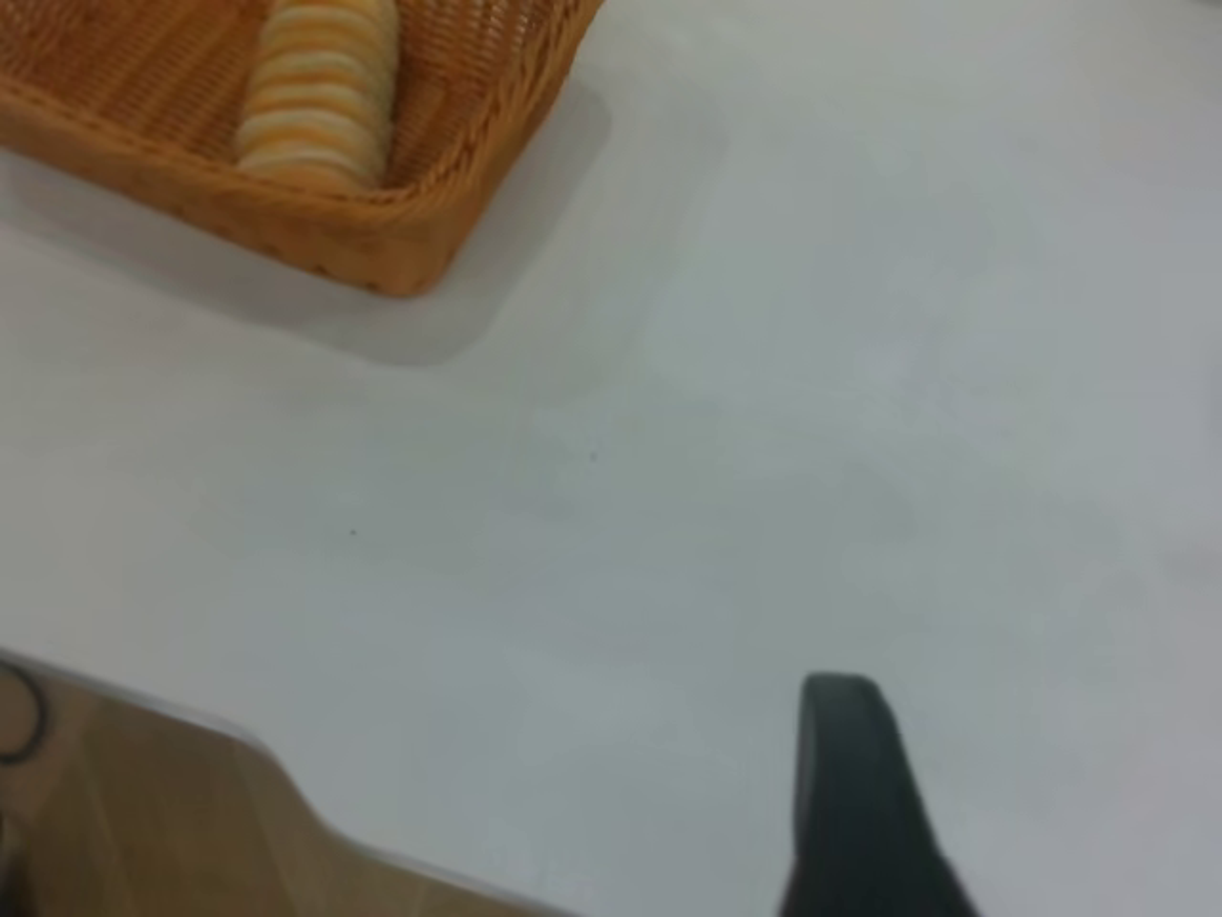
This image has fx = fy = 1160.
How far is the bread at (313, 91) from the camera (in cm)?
51.6
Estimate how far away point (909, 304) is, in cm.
53.9
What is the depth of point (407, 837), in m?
0.399
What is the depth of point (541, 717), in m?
0.425
